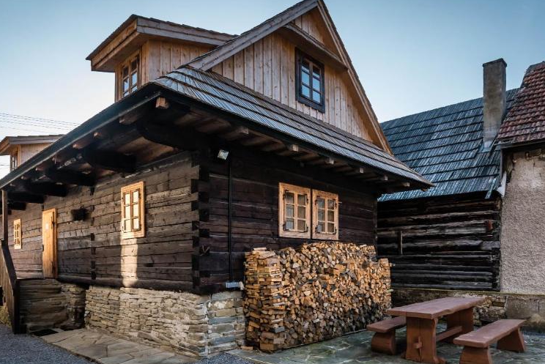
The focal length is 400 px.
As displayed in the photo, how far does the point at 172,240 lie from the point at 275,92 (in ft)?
12.3

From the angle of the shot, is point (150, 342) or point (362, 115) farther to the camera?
point (362, 115)

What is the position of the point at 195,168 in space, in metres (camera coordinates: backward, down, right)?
(-6.49, -0.21, -1.20)

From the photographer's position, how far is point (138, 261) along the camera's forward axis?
7.66 m

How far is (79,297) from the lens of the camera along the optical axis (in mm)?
9615

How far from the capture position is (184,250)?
6505mm

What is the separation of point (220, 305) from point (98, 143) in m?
3.51

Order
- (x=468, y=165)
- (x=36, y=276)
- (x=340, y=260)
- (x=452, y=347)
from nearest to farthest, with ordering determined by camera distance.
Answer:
(x=452, y=347)
(x=340, y=260)
(x=468, y=165)
(x=36, y=276)

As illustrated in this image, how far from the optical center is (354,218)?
9574 millimetres

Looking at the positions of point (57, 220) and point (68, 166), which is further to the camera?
point (57, 220)

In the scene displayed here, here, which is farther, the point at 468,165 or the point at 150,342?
the point at 468,165

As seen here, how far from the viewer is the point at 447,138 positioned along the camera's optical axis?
12.2 metres

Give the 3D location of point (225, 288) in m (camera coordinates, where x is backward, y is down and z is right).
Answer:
(-6.50, 1.72, -0.74)

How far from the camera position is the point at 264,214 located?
7.35 m

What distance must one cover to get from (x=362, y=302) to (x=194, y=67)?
5789 mm

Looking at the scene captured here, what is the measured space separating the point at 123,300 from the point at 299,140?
4637 millimetres

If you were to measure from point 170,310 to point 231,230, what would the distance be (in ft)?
5.45

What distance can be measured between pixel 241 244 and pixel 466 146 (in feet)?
25.6

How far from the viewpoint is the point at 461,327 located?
23.0 feet

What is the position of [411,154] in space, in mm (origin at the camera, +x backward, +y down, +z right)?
(-12586, -852, 4393)

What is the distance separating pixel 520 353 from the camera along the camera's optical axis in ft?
20.8

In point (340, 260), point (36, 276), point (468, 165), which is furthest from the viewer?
point (36, 276)

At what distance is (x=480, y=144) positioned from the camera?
1104cm
